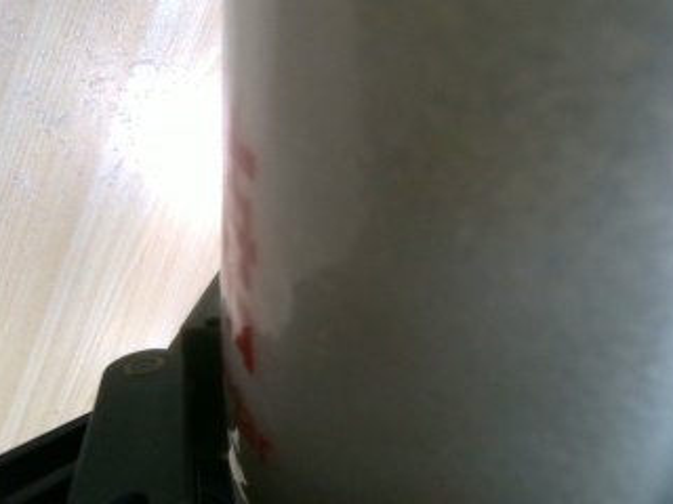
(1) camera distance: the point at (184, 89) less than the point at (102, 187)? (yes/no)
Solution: no
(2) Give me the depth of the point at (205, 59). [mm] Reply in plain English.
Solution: I'd estimate 270 mm.
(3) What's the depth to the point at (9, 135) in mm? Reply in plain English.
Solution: I'd say 168 mm.
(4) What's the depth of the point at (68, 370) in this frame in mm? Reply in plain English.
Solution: Somewhere near 246 mm.
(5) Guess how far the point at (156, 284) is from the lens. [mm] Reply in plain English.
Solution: It's about 304 mm away.
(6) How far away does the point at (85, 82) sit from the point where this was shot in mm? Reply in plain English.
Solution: About 193 mm from the camera.
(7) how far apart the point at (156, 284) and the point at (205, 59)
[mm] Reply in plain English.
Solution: They're about 146 mm apart.
